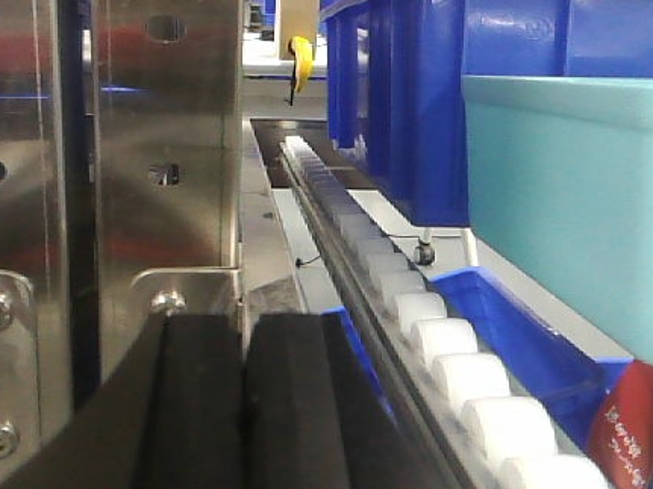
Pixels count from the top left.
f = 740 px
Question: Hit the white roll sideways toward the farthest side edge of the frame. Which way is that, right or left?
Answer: left

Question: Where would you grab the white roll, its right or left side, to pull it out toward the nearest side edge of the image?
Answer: right

